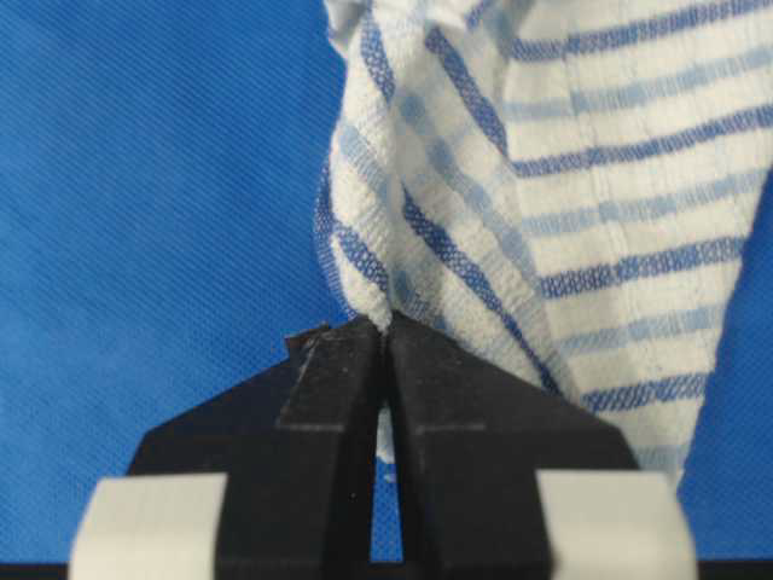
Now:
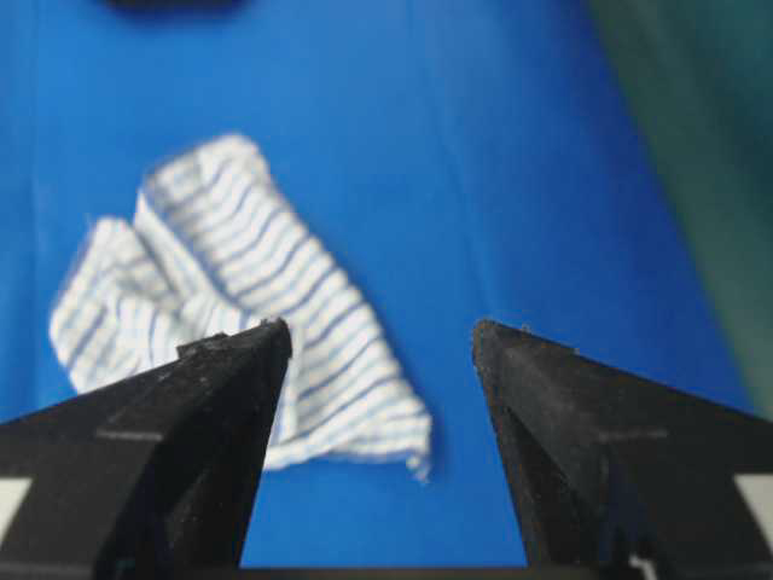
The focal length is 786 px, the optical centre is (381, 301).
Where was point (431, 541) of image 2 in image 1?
out of view
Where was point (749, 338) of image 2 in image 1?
out of view
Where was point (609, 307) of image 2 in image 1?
out of view
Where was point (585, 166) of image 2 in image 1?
out of view
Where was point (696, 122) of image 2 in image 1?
out of view
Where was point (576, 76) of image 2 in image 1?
out of view
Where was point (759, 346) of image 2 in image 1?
out of view
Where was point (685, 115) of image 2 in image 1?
out of view
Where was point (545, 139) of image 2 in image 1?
out of view
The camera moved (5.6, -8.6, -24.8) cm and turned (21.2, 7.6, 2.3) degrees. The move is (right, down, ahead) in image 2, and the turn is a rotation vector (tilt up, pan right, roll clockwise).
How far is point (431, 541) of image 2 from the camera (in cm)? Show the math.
In image 1: out of view, so can't triangulate
Depth: about 39.4 cm
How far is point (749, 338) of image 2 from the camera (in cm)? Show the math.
In image 1: out of view, so can't triangulate
Depth: about 47.7 cm
